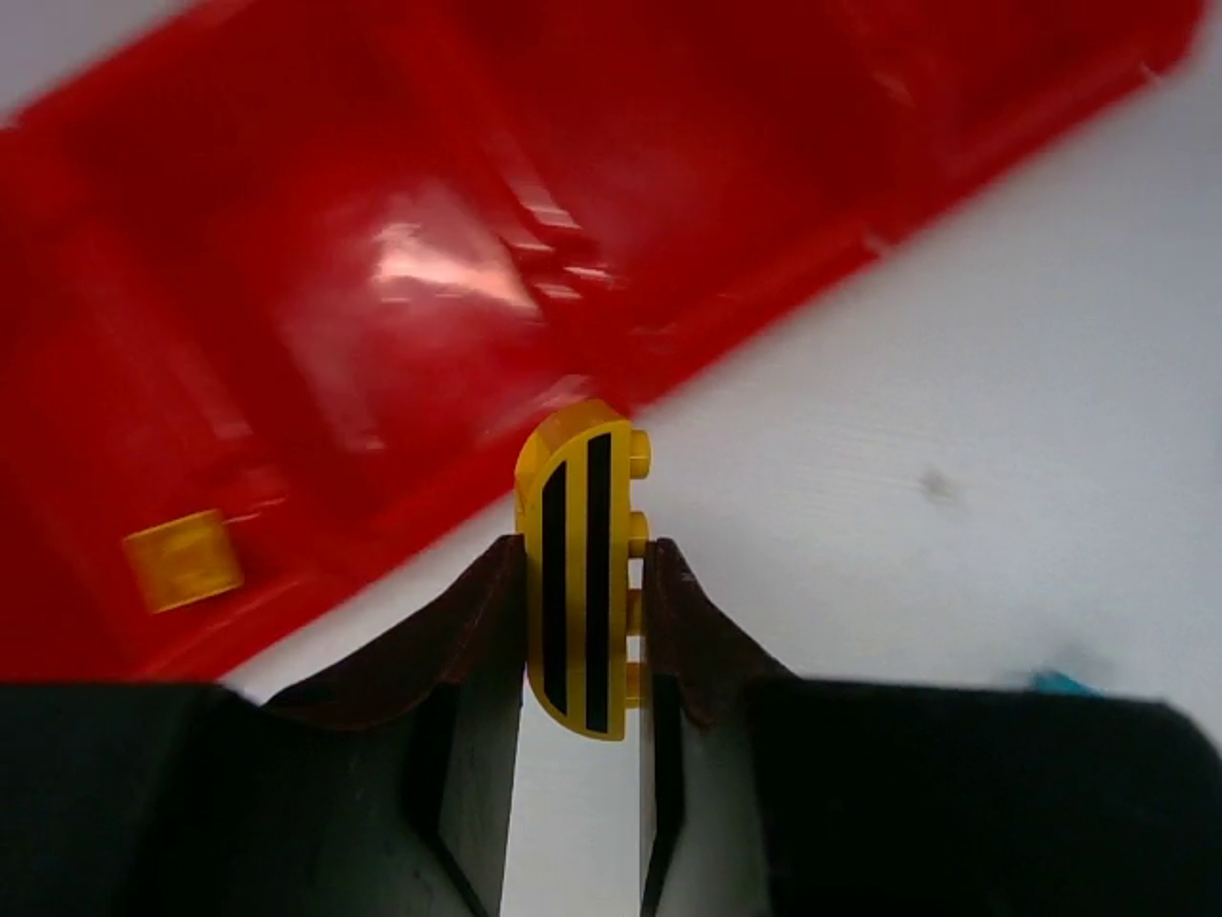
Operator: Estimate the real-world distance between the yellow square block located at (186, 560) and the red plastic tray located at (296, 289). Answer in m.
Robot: 0.113 metres.
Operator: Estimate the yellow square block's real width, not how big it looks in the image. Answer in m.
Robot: 0.038 metres.
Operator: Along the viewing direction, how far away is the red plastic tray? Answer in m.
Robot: 0.295 metres.
